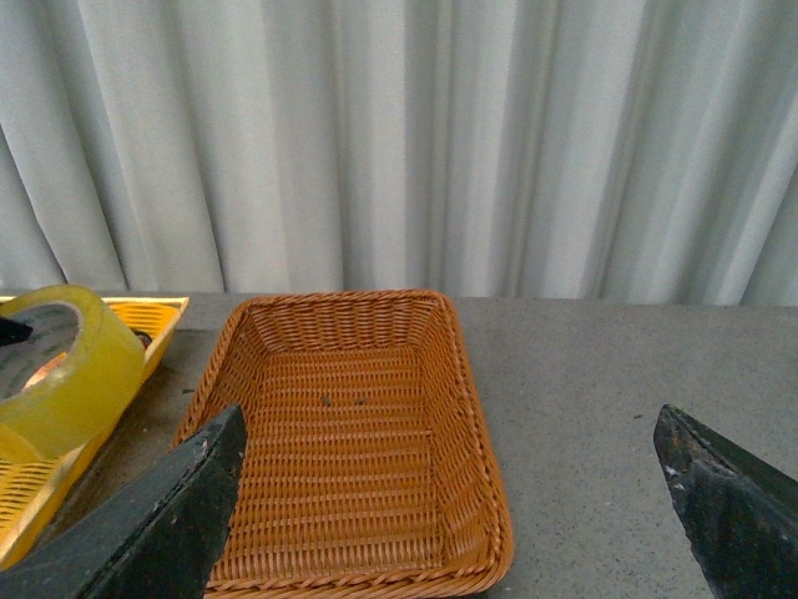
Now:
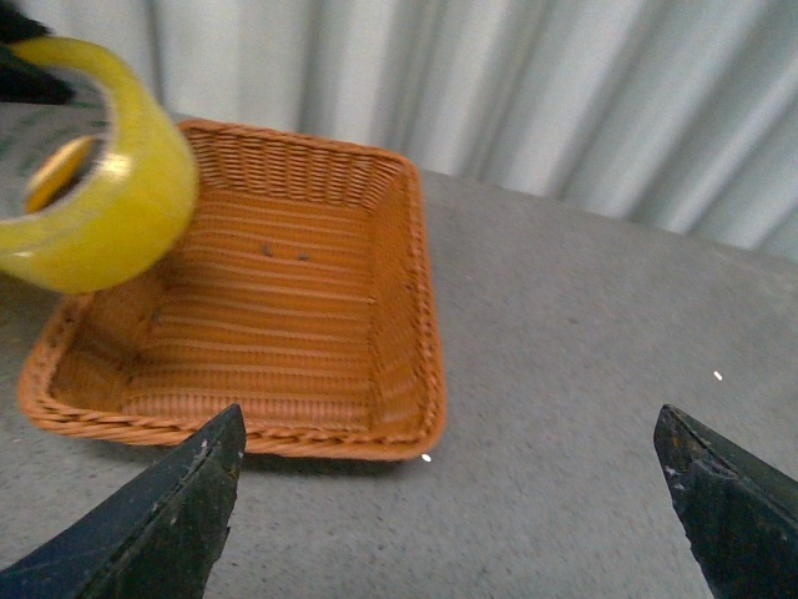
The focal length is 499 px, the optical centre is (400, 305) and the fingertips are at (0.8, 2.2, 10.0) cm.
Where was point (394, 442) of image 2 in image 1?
[465, 574]
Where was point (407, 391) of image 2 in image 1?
[473, 518]
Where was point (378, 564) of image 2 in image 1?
out of view
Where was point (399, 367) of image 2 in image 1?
[463, 495]
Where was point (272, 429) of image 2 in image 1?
[346, 577]
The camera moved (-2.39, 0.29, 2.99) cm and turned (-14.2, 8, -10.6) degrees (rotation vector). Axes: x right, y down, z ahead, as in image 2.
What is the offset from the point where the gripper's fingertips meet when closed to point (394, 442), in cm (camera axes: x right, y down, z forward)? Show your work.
Same point in image 1: (465, 574)
Lens distortion: small
With the camera's turn undone = (465, 574) rotated by (14.2, -8, 10.6) degrees = (357, 431)
Disparity in x = 357 − 394 = -37 px
Pixels from centre = 357 − 400 = -43 px
Depth = (focal length × move right − pixels from centre × move ahead) ÷ disparity = (499 × (-2.39) − (-43) × 2.99) ÷ (-37) = (-1192.61 − (-128.57)) ÷ (-37) = -1064.04 ÷ (-37) = 28.8 cm
Right of the camera = (x − centre x) × depth ÷ focal length = (394 − 400) × 28.8 ÷ 499 = -0.3 cm
Down from the camera = (y − centre y) × depth ÷ focal length = (442 − 305) × 28.8 ÷ 499 = 7.9 cm
From the fingertips = (right, down, depth) − fingertips = (-0.3, 7.9, 28.8) − (0.8, 2.2, 10.0) = (-1.1, 5.7, 18.8) cm
If I closed now, would that point be between the fingertips? no
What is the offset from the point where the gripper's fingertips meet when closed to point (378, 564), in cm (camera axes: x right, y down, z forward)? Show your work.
Same point in image 1: out of view, so can't triangulate
Depth by eye ≈ 30.0 cm
Right of the camera ≈ -1.3 cm
Down from the camera ≈ 15.8 cm
From the fingertips = (right, down, depth) − fingertips = (-1.3, 15.8, 30.0) − (0.8, 2.2, 10.0) = (-2.1, 13.6, 20.0) cm
If I closed now, would that point be between the fingertips? no
